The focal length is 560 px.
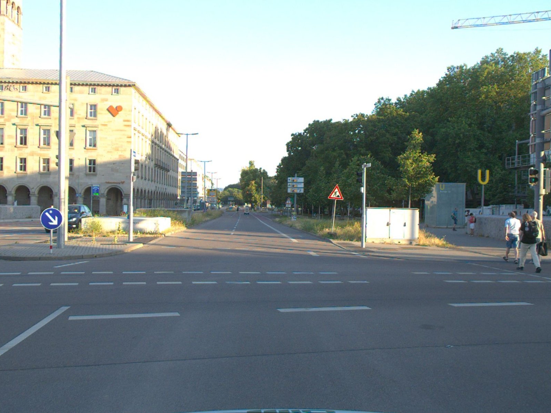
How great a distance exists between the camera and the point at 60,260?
1546 centimetres

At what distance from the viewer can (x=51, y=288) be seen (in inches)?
421

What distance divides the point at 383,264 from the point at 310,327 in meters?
10.9

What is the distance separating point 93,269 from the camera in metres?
14.1

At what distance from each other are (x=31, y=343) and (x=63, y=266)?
29.6 ft

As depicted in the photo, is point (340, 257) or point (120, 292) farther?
point (340, 257)

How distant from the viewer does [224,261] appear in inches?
688

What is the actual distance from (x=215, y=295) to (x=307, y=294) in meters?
1.73

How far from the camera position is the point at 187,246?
22.4 meters

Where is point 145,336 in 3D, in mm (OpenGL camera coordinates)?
(-1630, -1561, -6963)

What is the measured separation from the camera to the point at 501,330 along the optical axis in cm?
753

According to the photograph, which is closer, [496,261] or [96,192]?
[496,261]

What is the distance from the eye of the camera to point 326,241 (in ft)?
97.5

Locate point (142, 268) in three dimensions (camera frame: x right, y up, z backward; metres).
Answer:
(-3.55, -1.58, -14.75)

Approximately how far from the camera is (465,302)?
987cm

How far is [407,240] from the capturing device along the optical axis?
93.9ft

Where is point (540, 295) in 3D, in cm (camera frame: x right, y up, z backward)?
(521, -167, -1105)

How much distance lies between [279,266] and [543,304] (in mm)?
7826

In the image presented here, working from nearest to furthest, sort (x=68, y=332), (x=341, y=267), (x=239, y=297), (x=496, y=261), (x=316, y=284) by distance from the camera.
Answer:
(x=68, y=332), (x=239, y=297), (x=316, y=284), (x=341, y=267), (x=496, y=261)

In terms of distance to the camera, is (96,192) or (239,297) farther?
(96,192)

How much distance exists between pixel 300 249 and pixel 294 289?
40.0ft

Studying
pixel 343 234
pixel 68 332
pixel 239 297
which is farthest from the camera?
pixel 343 234

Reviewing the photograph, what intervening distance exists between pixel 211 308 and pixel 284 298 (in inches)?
64.9
